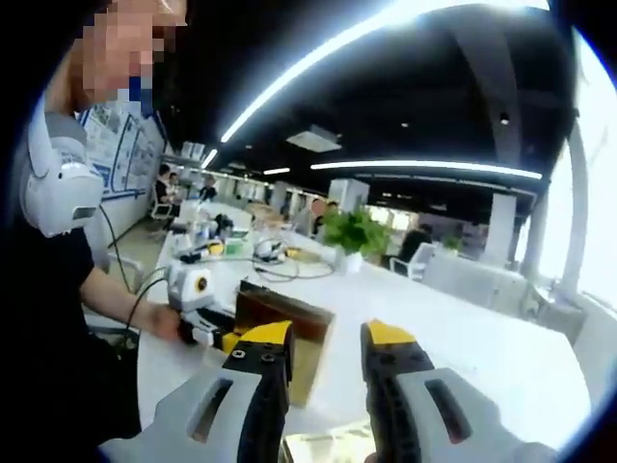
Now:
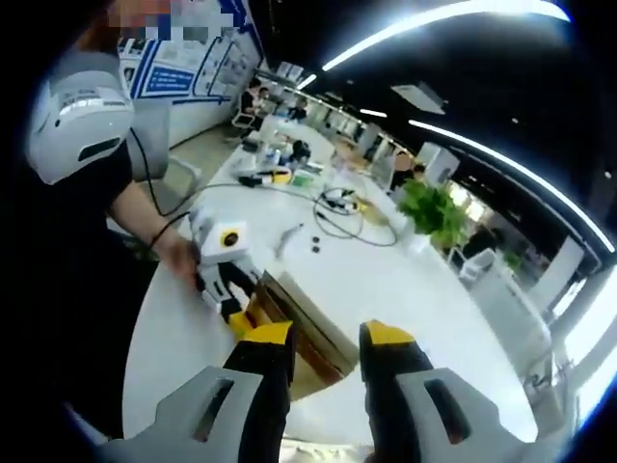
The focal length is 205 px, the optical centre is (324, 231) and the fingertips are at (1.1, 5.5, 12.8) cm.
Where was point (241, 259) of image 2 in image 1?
[212, 304]
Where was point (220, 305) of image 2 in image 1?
[211, 334]
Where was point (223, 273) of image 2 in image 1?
[203, 315]
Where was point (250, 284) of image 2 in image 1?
[226, 318]
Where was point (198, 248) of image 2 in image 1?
[177, 298]
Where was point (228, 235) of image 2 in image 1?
[200, 280]
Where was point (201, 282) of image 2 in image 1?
[187, 326]
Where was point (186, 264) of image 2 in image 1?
[168, 320]
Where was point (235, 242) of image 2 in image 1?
[205, 287]
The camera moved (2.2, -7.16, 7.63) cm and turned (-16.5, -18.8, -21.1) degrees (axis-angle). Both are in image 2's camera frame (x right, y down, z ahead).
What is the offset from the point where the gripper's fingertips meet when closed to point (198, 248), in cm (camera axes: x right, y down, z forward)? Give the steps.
Same point in image 1: (177, 298)
Lens distortion: too large to triangulate
Estimated depth ≈ 24.9 cm
Right of the camera ≈ -17.9 cm
Down from the camera ≈ 2.3 cm
Offset = (right, down, depth) − fingertips = (-17.9, 2.3, 24.9) − (1.1, 5.5, 12.8) = (-19.0, -3.2, 12.1) cm
Between the fingers? no
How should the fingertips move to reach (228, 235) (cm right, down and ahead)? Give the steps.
Same point in image 1: (200, 280)
Lens distortion: too large to triangulate
Estimated depth ≈ 25.0 cm
Right of the camera ≈ -12.8 cm
Down from the camera ≈ 0.5 cm
Offset = (right, down, depth) − fingertips = (-12.8, 0.5, 25.0) − (1.1, 5.5, 12.8) = (-13.9, -5.0, 12.2) cm
Between the fingers? no
